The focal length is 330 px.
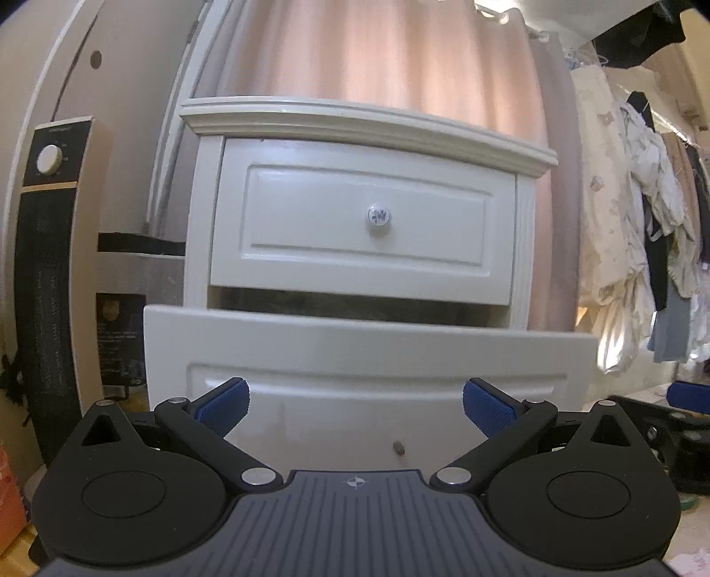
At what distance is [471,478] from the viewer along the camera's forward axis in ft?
0.20

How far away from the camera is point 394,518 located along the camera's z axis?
4.9cm

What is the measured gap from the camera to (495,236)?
49.8 cm

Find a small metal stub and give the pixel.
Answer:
(400, 448)

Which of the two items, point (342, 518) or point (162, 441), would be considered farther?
point (162, 441)

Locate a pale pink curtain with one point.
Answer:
[377, 48]

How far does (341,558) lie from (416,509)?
0.02 metres

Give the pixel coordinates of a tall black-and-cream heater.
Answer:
(48,266)

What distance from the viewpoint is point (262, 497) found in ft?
0.17

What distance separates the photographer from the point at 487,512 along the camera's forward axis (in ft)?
0.16

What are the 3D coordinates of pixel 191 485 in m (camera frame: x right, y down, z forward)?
(-0.034, 0.037, 0.052)

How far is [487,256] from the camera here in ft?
1.63

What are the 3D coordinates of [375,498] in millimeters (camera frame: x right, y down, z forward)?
(3, 37, 54)

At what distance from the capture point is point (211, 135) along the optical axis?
0.43 metres

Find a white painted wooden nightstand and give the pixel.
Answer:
(355, 186)

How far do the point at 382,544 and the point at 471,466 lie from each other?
0.098 feet

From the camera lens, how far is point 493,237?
497mm

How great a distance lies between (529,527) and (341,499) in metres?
0.04

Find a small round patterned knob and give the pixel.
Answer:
[379,216]

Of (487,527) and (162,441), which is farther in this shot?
(162,441)

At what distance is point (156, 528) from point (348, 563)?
0.109 feet

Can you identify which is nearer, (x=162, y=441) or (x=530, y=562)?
(x=530, y=562)
